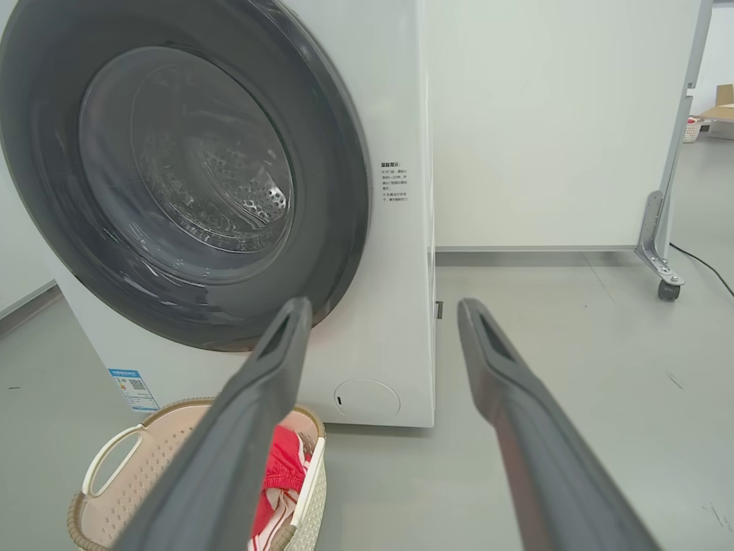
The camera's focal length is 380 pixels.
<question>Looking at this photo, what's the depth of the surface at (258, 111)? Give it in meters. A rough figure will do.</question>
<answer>about 0.43m</answer>
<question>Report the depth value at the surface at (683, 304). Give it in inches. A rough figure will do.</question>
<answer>about 35in</answer>
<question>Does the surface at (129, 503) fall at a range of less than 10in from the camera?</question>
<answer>no</answer>
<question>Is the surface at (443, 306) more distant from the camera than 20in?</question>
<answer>yes</answer>
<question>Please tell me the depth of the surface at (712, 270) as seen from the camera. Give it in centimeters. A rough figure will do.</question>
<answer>about 102cm</answer>
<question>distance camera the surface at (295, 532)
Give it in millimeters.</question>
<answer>about 375mm</answer>
